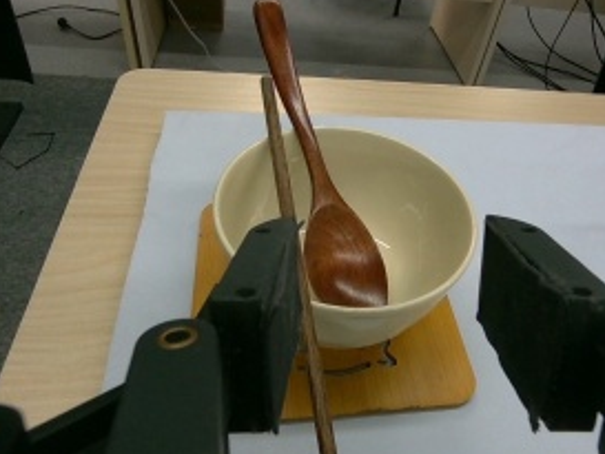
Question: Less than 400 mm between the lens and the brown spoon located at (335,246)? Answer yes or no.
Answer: Yes.

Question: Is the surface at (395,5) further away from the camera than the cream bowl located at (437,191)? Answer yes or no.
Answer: Yes.

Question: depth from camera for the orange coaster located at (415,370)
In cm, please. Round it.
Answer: 24 cm, roughly.

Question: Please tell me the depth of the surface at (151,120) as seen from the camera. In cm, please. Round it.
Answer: The surface at (151,120) sits about 41 cm away.

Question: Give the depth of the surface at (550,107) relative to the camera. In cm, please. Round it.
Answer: Around 47 cm.

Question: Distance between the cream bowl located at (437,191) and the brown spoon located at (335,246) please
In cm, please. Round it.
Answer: About 6 cm apart.

